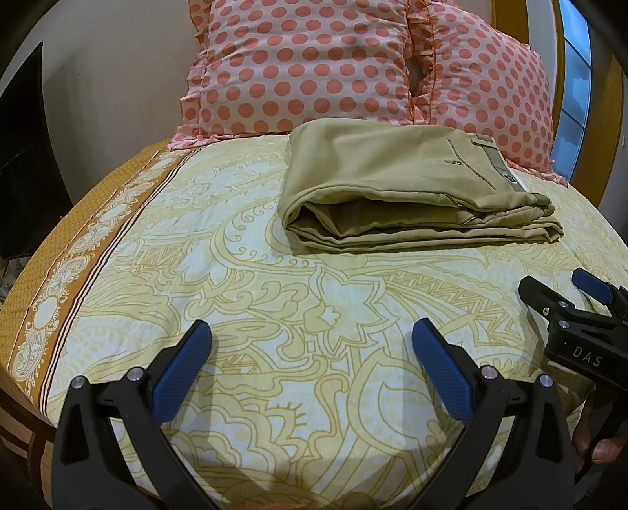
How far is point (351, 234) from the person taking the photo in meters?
0.158

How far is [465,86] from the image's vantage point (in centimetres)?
32.1

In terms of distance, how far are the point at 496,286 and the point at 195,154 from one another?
42.4 centimetres

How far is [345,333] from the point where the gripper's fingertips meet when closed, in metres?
0.022

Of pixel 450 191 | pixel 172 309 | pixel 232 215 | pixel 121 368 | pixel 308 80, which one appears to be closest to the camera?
pixel 121 368

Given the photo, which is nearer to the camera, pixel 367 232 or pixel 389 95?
pixel 367 232

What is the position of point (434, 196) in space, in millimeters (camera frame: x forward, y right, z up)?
(148, 85, 42)

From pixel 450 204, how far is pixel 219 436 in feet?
0.644

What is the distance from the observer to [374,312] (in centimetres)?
12.5

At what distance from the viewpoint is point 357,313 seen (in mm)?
124

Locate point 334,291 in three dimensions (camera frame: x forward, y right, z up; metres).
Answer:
(0.135, 0.012, -0.020)

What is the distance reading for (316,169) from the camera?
0.648ft

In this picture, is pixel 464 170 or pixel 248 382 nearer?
pixel 248 382

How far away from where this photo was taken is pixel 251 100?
0.350 metres

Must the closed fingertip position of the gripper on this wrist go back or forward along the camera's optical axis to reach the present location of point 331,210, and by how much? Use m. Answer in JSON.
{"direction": "forward", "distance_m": 0.024}

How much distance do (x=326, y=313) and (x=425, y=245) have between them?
0.092 m

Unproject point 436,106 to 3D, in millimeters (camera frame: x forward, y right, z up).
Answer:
(384, 261, 317)

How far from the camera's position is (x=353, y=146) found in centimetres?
23.6

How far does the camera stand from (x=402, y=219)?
159mm

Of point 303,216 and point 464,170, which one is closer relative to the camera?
point 303,216

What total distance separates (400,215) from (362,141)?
13.0cm

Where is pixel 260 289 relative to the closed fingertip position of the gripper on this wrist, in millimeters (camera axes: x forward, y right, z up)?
(5, -30, 16)

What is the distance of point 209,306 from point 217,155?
0.272 metres

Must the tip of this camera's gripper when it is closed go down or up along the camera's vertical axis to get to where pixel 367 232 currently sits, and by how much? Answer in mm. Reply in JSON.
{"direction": "up", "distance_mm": 52}

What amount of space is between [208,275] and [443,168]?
25.6 cm

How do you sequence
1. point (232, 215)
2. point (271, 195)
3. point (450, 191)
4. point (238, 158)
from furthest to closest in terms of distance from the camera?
point (238, 158)
point (271, 195)
point (232, 215)
point (450, 191)

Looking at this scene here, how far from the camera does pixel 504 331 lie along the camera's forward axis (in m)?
0.106
